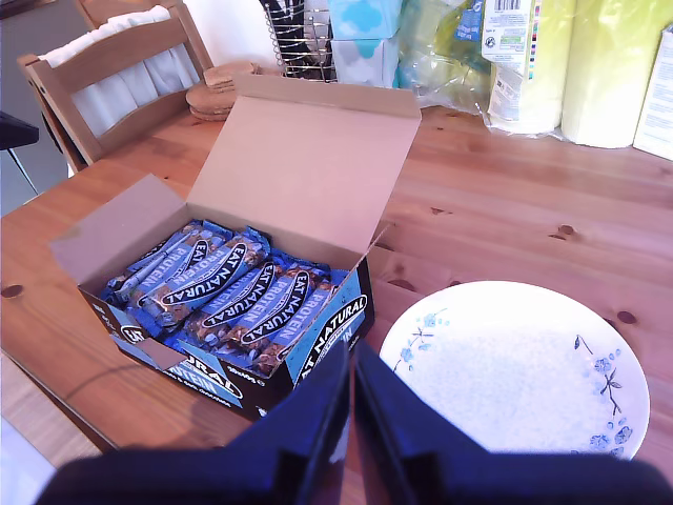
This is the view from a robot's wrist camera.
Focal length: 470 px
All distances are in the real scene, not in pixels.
Based on this photo, what's the distance between pixel (x=83, y=40) and pixel (x=593, y=170)? Tell me briefly.
I'd say 0.866 metres.
Where in the image can you see a plate? (Use missing if it's out of view.)
(x=515, y=372)
Camera distance of the desk at (x=505, y=221)? Tell me briefly. (Use missing if it's out of view.)
Somewhere near 0.560 metres.
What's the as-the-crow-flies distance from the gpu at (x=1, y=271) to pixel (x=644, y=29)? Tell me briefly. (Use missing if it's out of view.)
missing
